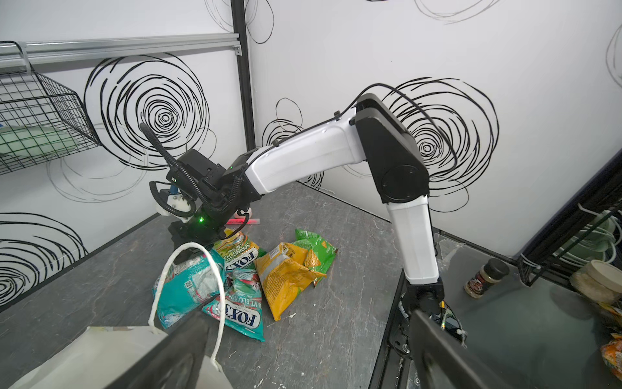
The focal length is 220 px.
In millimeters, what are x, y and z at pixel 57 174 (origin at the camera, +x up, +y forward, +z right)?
(47, 497, -575)

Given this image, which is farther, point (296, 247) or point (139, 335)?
point (296, 247)

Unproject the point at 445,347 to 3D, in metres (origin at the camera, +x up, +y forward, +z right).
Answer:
(-0.046, 0.071, 0.045)

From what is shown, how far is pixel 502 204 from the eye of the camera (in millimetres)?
583

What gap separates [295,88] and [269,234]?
1.532ft

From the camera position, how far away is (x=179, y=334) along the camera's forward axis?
0.253ft

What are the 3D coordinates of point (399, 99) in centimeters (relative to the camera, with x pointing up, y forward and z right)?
(24.7, 59.1, 24.6)

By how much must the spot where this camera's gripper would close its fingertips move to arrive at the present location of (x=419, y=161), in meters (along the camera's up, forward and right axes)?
(0.089, 0.161, 0.130)

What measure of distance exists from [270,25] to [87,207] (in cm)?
70.6

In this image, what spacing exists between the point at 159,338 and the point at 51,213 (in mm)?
536

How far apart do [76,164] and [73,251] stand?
218 millimetres

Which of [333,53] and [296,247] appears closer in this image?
[296,247]

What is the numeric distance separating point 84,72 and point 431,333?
0.725 m

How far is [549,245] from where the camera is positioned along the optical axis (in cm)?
55.1

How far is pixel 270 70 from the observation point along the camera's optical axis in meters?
0.762

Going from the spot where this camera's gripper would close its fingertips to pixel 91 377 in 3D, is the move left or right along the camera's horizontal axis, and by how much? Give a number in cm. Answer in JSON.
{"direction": "left", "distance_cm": 20.2}

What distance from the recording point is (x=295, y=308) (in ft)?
1.638

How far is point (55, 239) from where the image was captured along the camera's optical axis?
1.730 ft

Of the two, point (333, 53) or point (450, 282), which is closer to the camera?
point (450, 282)

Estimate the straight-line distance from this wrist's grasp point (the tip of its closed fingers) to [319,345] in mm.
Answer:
424

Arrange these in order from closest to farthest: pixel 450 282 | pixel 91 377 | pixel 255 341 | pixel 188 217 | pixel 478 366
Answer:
1. pixel 478 366
2. pixel 91 377
3. pixel 188 217
4. pixel 255 341
5. pixel 450 282

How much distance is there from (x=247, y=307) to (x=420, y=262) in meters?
0.342

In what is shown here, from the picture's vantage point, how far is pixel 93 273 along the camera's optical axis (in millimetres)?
526

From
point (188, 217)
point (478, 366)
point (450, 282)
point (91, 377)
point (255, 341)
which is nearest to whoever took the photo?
point (478, 366)

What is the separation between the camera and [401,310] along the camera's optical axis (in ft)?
1.621

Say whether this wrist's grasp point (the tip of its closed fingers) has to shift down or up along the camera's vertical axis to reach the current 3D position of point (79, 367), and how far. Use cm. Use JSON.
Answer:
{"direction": "down", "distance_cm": 9.6}

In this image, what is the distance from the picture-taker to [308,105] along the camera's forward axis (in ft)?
2.454
